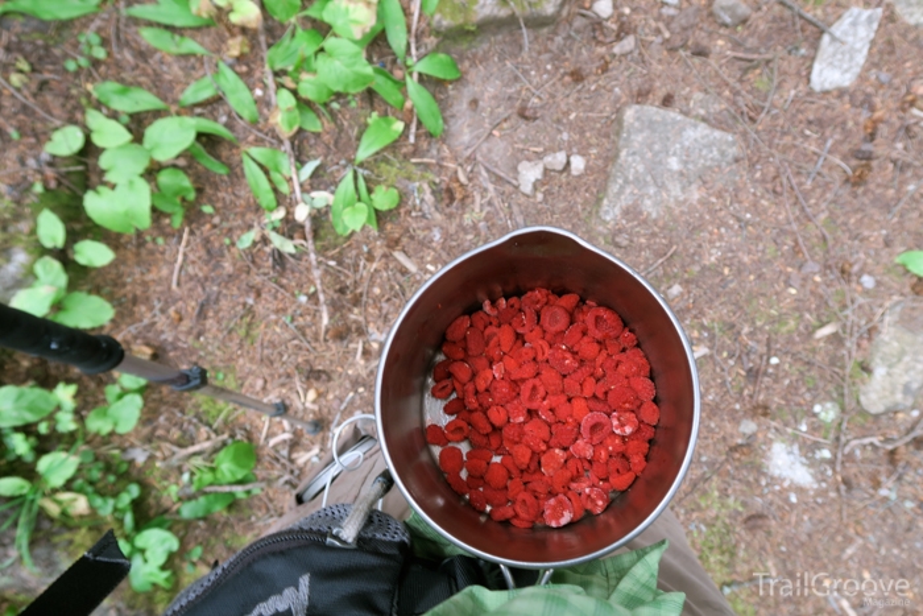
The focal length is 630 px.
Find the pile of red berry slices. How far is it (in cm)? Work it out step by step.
Pixel: (542, 408)
Edges: (534, 524), (550, 292)
Apparent span = √((550 - 534)² + (524 - 292)²) = 233 px
Actual span ≈ 10.7 cm
Depth = focal length · actual span / apparent span = 630 · 10.7 / 233 = 28.9 cm
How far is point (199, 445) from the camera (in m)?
0.397
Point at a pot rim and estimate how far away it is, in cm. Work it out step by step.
Pixel: (694, 402)
Edges: (475, 249), (609, 553)
Apparent span = √((609 - 475)² + (553 - 249)²) = 332 px
Actual span ≈ 12.2 cm
Depth = focal length · actual span / apparent span = 630 · 12.2 / 332 = 23.2 cm
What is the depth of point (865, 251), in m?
0.388
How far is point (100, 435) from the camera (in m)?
0.391
